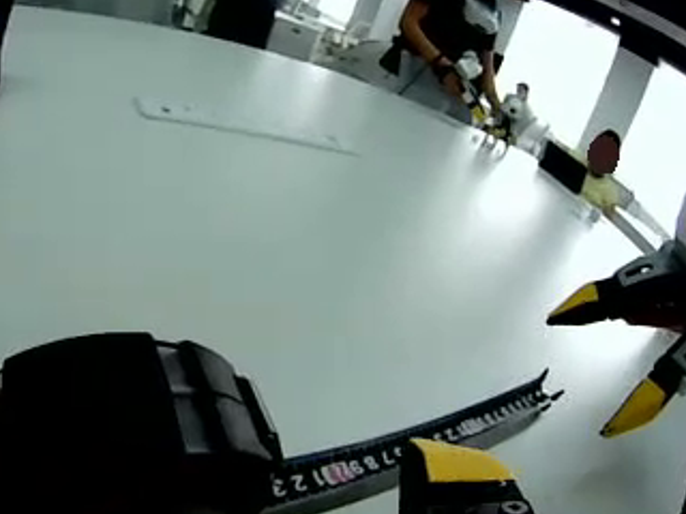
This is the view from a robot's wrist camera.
Of the spot at pixel (76, 48) and the tape measure case at (112, 459), the camera is farther from the spot at pixel (76, 48).
Of the spot at pixel (249, 183) and the spot at pixel (350, 461), the camera is farther from the spot at pixel (249, 183).
Of the spot at pixel (427, 103) and the spot at pixel (200, 183), the camera is farther from the spot at pixel (427, 103).
Of the spot at pixel (86, 37) and the spot at pixel (434, 480), the camera is farther from the spot at pixel (86, 37).
Straight-line distance, the tape measure case at (112, 459) to the spot at pixel (427, 103): 1.642 m.
The distance from the spot at pixel (200, 183) to the spot at pixel (434, 480) is 0.316 m.
